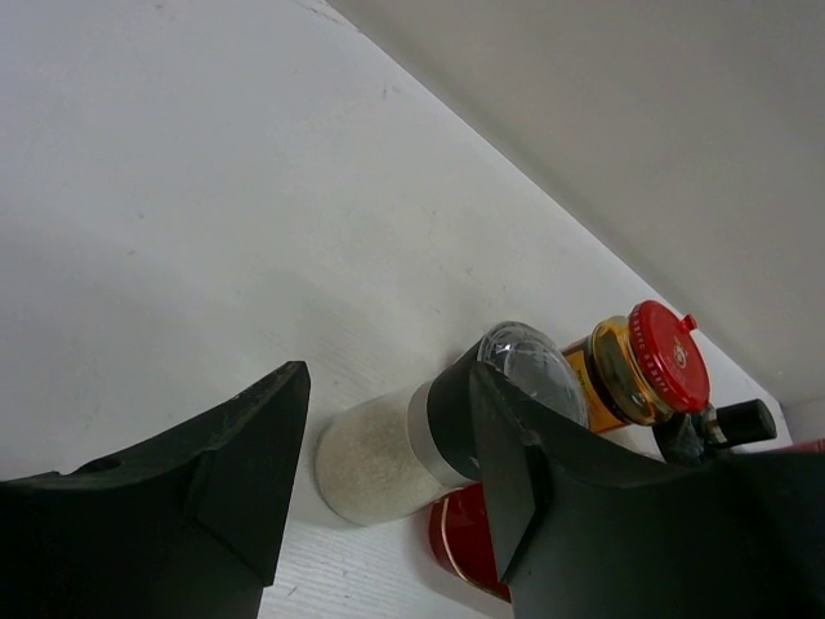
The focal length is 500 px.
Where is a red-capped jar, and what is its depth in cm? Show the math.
Position in the image: (640, 368)
Edge pixels: (623, 316), (652, 423)
Size in the image = √((652 − 623)² + (423 − 316)²) = 111 px
Actual size ≈ 6.1 cm
Depth = focal length × actual size / size in the image = 500 × 6.1 / 111 = 27.5 cm
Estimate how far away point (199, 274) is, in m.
0.274
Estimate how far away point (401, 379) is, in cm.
33.1
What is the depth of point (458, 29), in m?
0.516
